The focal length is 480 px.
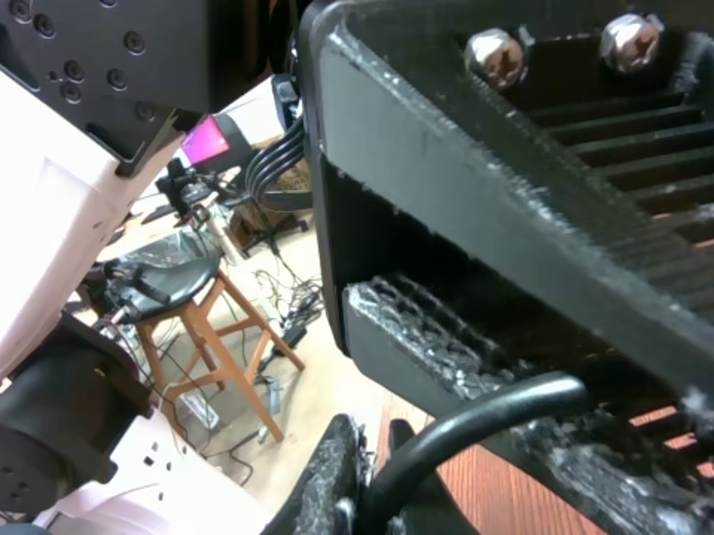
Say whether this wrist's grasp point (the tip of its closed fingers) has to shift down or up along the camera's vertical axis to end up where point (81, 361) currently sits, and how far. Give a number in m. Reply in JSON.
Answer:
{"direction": "down", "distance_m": 0.026}

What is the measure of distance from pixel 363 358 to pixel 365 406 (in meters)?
2.007

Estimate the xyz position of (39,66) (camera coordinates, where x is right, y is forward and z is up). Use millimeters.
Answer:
(-103, 161, 65)

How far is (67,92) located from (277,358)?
8.300ft

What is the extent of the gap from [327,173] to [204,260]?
2.084 m

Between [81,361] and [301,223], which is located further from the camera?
[301,223]

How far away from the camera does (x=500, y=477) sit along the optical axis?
0.568m

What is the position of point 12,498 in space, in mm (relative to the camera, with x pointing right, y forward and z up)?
(-202, 294, -136)

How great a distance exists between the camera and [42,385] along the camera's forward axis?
0.294m

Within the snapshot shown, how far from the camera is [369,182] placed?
0.069 metres

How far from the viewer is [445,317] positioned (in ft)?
0.281

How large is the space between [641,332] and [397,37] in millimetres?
45

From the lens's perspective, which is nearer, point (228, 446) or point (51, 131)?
point (51, 131)

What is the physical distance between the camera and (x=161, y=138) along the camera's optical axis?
0.592ft

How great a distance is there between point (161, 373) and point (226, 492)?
1908 millimetres

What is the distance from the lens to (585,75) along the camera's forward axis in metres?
0.069

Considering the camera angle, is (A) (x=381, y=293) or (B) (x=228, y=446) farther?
(B) (x=228, y=446)

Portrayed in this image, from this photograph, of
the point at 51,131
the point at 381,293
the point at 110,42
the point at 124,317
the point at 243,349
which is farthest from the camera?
the point at 243,349

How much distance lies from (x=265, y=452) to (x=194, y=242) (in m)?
0.972

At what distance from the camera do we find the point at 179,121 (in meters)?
0.179

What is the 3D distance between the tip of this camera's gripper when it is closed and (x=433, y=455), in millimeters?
30

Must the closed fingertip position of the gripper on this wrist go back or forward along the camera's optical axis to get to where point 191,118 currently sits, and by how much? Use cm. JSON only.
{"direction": "forward", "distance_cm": 9.1}

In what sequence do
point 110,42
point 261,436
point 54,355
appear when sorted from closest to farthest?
point 110,42, point 54,355, point 261,436

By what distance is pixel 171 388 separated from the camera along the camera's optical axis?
6.743ft

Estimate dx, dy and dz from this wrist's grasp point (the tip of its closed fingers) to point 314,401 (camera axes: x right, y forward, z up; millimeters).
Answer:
(-191, 2082, -568)

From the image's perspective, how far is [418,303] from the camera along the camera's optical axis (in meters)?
0.088

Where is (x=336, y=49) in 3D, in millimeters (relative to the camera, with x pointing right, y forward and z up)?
(-2, 62, 28)
